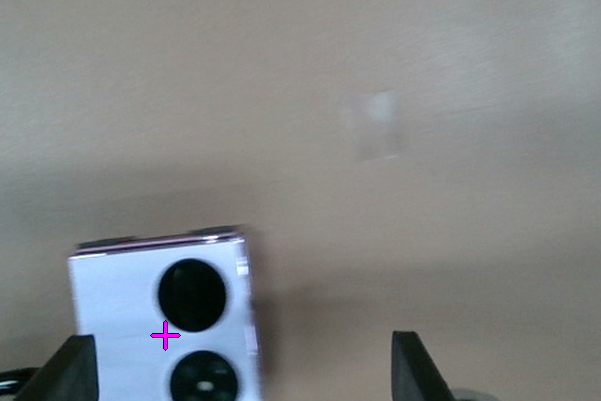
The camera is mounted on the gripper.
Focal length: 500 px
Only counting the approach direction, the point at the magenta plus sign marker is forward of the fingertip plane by 0.048 m.
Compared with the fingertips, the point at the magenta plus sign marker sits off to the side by 0.038 m to the left.
